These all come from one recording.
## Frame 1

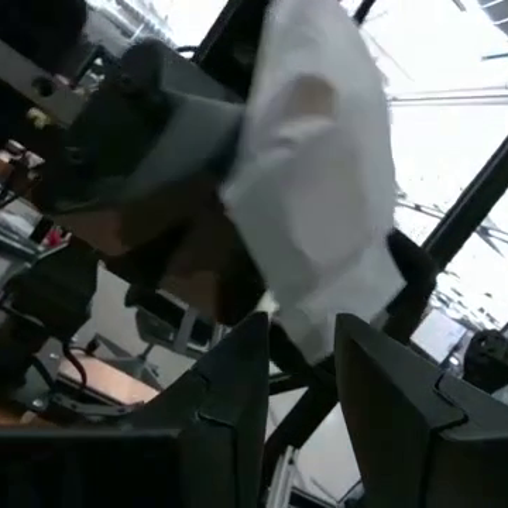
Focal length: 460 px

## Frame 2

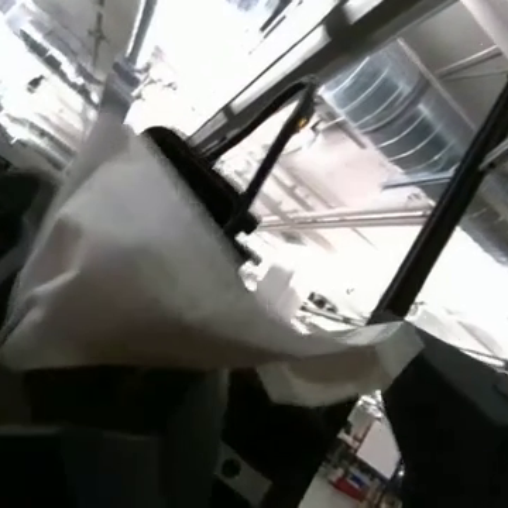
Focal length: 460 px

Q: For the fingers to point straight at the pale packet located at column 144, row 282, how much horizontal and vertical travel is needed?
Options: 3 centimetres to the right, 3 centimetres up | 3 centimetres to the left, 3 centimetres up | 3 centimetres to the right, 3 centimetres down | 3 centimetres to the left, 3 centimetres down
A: 3 centimetres to the left, 3 centimetres up
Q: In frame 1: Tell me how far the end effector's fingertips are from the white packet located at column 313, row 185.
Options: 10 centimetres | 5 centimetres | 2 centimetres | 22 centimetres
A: 5 centimetres
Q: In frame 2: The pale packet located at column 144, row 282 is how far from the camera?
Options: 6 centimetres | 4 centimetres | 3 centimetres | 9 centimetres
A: 6 centimetres
